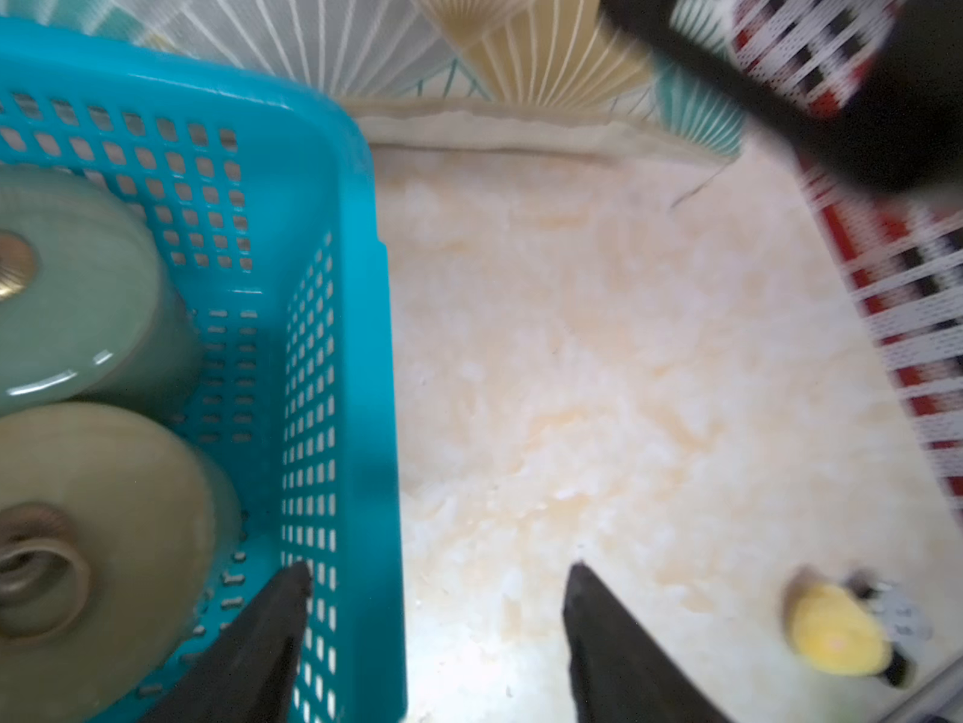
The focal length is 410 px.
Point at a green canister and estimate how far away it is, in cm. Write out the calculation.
Position in the image: (12, 299)
Edge pixels: (23, 408), (25, 167)
Span in pixels = √((25 - 23)² + (408 - 167)²) = 241 px
True span ≈ 7.4 cm
Distance = focal length · true span / span in pixels = 410 · 7.4 / 241 = 12.6 cm
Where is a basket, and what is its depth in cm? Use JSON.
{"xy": [233, 159], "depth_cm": 17.0}
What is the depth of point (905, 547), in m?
0.341
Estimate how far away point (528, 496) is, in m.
0.250
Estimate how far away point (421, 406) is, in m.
0.244
